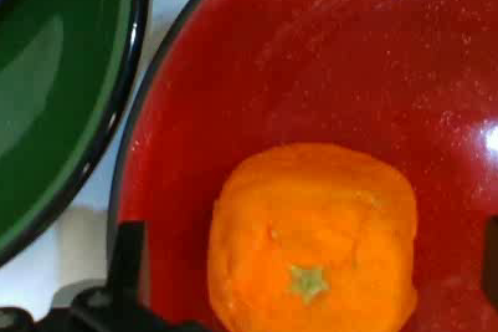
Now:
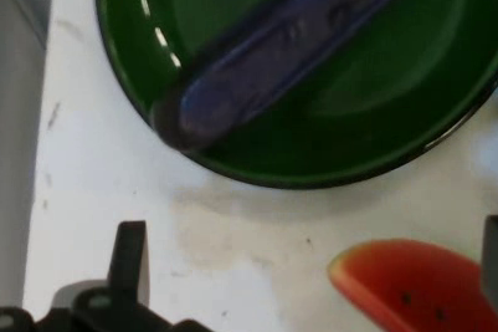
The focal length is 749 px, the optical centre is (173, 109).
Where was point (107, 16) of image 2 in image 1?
out of view
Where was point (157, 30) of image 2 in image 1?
out of view
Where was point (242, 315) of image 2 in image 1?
out of view
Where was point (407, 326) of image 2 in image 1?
out of view
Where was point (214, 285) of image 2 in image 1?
out of view
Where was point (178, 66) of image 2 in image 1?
out of view
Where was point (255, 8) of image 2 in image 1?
out of view
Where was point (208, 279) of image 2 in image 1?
out of view
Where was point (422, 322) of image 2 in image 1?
out of view
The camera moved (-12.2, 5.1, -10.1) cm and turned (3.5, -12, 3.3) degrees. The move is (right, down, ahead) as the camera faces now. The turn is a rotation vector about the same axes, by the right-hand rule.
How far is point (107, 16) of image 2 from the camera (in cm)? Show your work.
Same point in image 1: out of view, so can't triangulate
Depth by eye: about 41.4 cm
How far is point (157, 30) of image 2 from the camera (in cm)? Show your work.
Same point in image 1: out of view, so can't triangulate
Depth by eye: about 42.5 cm
